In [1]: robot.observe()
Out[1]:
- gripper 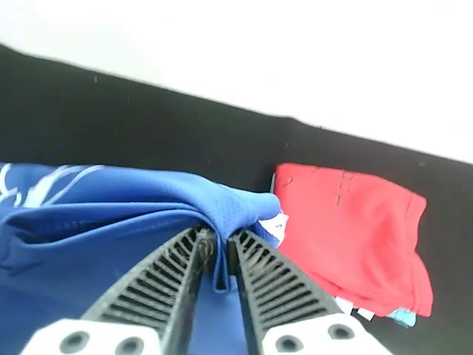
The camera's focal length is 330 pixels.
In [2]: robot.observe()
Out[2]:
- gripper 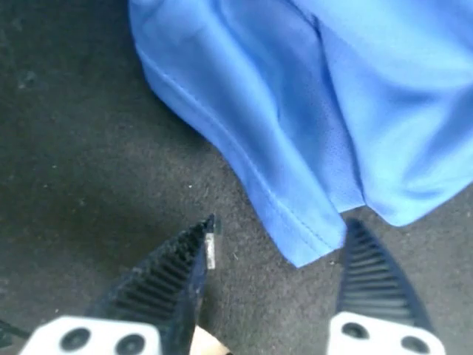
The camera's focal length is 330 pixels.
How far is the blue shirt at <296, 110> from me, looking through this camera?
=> Somewhere near 147 mm.
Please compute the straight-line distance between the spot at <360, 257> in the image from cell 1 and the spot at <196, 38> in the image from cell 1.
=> Roughly 334 mm in a straight line.
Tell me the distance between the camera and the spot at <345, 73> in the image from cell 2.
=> Roughly 136 mm from the viewpoint.
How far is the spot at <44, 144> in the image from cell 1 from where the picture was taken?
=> Looks like 397 mm.
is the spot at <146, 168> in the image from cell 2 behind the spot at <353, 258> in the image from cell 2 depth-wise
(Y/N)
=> Y
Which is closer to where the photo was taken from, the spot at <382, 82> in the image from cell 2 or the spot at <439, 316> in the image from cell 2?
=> Going with the spot at <382, 82> in the image from cell 2.
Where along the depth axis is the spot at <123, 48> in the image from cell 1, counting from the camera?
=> Depth: 474 mm.
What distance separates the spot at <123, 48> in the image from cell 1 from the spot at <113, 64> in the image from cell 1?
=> Estimated: 34 mm.
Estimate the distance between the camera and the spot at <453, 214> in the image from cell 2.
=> About 164 mm.
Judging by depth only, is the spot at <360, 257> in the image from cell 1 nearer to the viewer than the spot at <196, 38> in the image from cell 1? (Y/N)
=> Y
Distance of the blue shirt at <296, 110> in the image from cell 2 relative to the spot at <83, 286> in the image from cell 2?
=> Approximately 143 mm.
